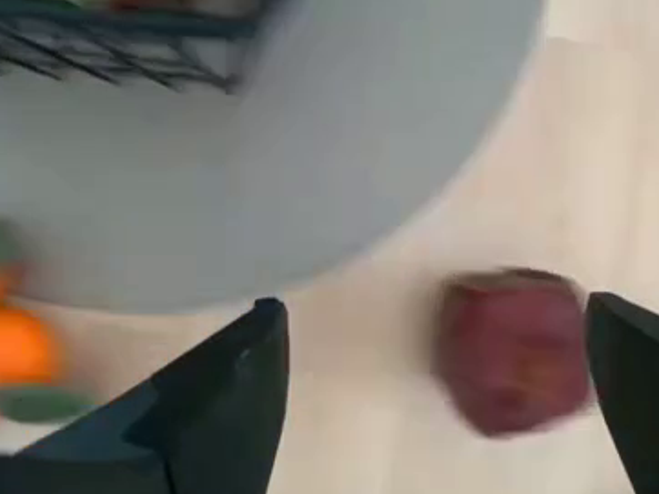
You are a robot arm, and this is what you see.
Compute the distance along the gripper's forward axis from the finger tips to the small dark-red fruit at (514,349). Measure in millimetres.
Approx. 77 millimetres

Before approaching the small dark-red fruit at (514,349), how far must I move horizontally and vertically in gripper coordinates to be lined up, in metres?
Right: 0.038 metres, then down: 0.051 metres

